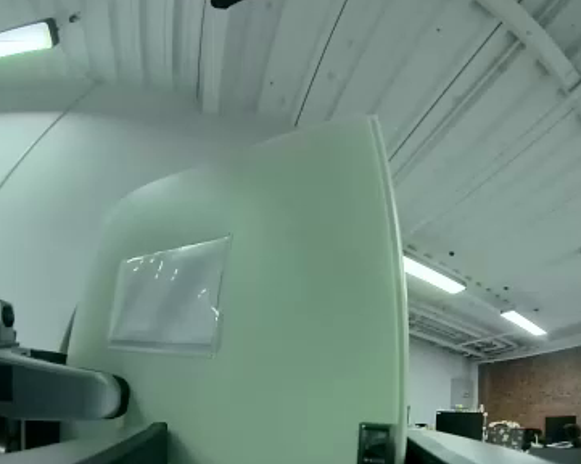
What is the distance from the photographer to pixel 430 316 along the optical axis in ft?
11.95

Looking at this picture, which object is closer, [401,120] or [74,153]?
[74,153]

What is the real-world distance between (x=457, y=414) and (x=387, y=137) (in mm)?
2777

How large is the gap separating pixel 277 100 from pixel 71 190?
1.35 metres

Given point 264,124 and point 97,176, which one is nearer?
point 97,176

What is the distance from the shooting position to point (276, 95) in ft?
5.37

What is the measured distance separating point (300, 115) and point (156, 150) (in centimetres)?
97.1

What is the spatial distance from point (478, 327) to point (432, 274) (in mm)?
3023

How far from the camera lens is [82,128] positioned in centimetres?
123.9

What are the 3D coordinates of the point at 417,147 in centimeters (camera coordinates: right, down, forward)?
(90.0, -64.1, 169.4)

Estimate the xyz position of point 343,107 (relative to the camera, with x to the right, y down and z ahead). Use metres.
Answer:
(0.347, -0.840, 1.617)

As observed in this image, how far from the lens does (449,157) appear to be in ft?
5.47

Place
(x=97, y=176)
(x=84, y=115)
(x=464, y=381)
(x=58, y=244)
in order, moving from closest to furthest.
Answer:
1. (x=58, y=244)
2. (x=97, y=176)
3. (x=84, y=115)
4. (x=464, y=381)

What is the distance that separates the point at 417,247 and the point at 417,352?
3.12 metres

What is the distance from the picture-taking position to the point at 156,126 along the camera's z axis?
4.541ft

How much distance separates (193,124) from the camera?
1471 millimetres

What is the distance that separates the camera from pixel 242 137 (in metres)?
1.53

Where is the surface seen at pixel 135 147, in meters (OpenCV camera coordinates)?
(-0.844, -0.514, 1.258)

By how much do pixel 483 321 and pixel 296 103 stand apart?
4.54 m

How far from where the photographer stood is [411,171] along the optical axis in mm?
1857

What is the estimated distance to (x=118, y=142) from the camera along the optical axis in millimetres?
1244

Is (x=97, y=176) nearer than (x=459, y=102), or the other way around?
(x=97, y=176)

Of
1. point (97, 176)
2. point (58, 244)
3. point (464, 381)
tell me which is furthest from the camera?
point (464, 381)
